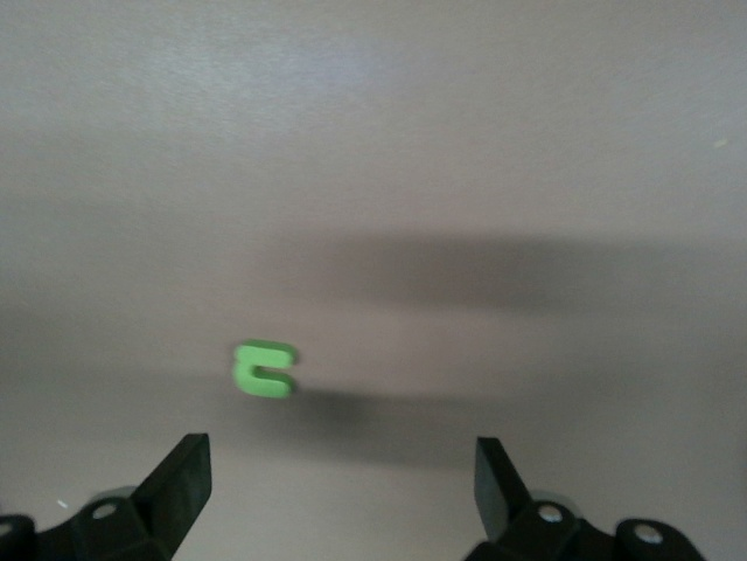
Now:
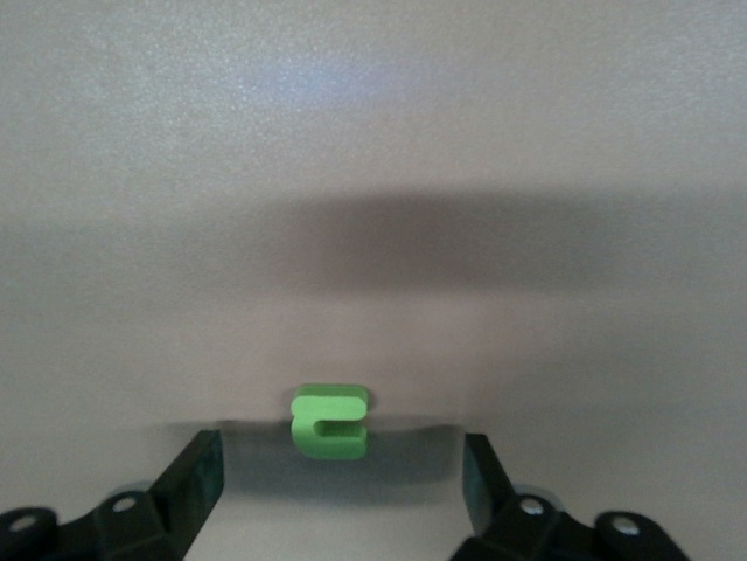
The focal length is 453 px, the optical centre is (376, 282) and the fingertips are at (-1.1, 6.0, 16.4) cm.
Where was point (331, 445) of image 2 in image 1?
[262, 385]
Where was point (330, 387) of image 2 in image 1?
[266, 342]
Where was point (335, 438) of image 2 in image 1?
[266, 380]
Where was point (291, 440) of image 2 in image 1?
[230, 376]
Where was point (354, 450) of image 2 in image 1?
[278, 390]
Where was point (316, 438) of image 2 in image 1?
[251, 378]
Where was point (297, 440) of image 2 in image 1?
[235, 377]
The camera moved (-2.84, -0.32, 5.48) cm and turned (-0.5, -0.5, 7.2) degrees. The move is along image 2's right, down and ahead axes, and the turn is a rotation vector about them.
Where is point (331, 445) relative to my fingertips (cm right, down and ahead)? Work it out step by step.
Same point in image 1: (262, 385)
Lens distortion: small
With the camera's turn undone = (262, 385) rotated by (0.5, 0.5, -7.2) degrees = (280, 394)
Disparity in x = 280 - 331 = -51 px
Pixels from centre = 280 - 376 = -96 px
Depth = (focal length × move right - pixels from centre × move ahead) / disparity = (453 × (-2.84) - (-96) × 5.48) / (-51) = (-1286.52 - (-526.08)) / (-51) = -760.44 / (-51) = 14.9 cm
Right of the camera = (x - centre x) × depth / focal length = (331 - 376) × 14.9 / 453 = -1.5 cm
Down from the camera = (y - centre y) × depth / focal length = (445 - 282) × 14.9 / 453 = 5.4 cm
From the fingertips = (right, down, depth) - fingertips = (-1.5, 5.4, 14.9) - (-1.1, 6.0, 16.4) = (-0.4, -0.6, -1.5) cm
Is that point where the fingertips would close? yes
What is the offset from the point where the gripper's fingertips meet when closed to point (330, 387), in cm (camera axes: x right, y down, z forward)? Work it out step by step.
Same point in image 1: (266, 342)
Lens distortion: small
With the camera's turn undone = (266, 342) rotated by (0.5, 0.5, -7.2) degrees = (278, 351)
Disparity in x = 278 - 330 = -52 px
Pixels from centre = 278 - 376 = -98 px
Depth = (focal length × move right - pixels from centre × move ahead) / disparity = (453 × (-2.84) - (-98) × 5.48) / (-52) = (-1286.52 - (-537.04)) / (-52) = -749.48 / (-52) = 14.4 cm
Right of the camera = (x - centre x) × depth / focal length = (330 - 376) × 14.4 / 453 = -1.5 cm
Down from the camera = (y - centre y) × depth / focal length = (387 - 282) × 14.4 / 453 = 3.3 cm
From the fingertips = (right, down, depth) - fingertips = (-1.5, 3.3, 14.4) - (-1.1, 6.0, 16.4) = (-0.4, -2.7, -2.0) cm
Is that point where the fingertips would close? no
